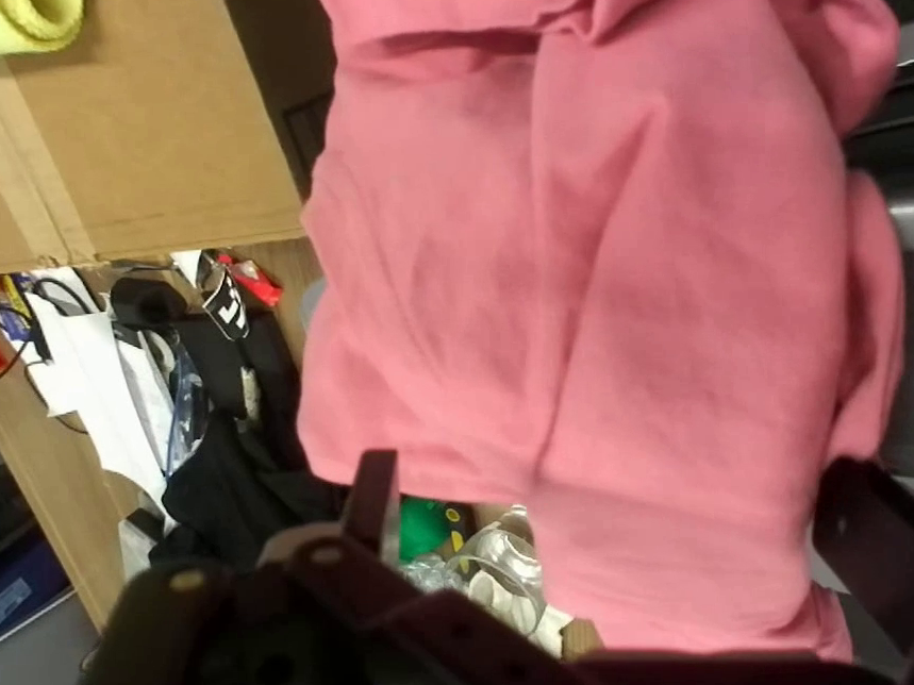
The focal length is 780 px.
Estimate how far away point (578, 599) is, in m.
0.177
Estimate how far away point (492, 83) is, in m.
0.178
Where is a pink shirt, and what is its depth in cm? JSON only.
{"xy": [608, 283], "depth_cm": 13.9}
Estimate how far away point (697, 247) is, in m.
0.131
